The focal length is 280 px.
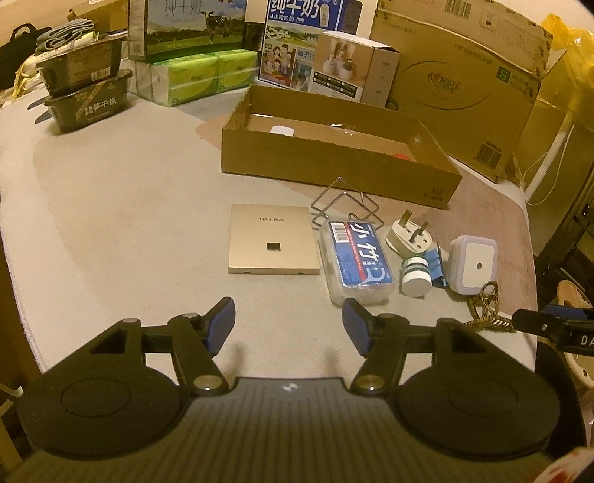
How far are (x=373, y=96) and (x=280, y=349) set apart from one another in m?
0.51

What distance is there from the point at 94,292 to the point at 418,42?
0.69m

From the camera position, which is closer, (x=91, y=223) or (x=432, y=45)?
(x=91, y=223)

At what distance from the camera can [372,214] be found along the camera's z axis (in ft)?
1.12

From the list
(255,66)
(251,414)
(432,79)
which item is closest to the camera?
(251,414)

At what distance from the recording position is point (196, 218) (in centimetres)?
29.2

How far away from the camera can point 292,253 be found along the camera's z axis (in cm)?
26.5

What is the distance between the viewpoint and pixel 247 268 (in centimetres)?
24.7

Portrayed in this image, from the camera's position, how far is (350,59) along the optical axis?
1.455 feet

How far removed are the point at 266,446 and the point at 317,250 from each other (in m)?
0.25

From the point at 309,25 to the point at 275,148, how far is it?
0.44 meters

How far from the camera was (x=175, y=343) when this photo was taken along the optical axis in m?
0.08

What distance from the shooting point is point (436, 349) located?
7.0 cm

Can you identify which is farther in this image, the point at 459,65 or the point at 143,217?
the point at 459,65

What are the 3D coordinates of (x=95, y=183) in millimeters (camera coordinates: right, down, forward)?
(-266, -71, 306)

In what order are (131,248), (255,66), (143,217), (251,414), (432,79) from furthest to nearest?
1. (255,66)
2. (432,79)
3. (143,217)
4. (131,248)
5. (251,414)

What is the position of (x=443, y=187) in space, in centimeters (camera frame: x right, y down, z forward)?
(22.2, -6.9, 35.3)

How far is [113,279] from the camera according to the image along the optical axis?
0.719 ft

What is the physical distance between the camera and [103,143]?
377 mm

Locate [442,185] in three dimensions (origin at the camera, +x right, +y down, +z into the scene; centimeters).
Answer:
(21.8, -7.1, 34.9)

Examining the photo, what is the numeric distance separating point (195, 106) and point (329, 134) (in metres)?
0.28

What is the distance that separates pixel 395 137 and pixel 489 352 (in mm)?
533

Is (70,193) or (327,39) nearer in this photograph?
(70,193)
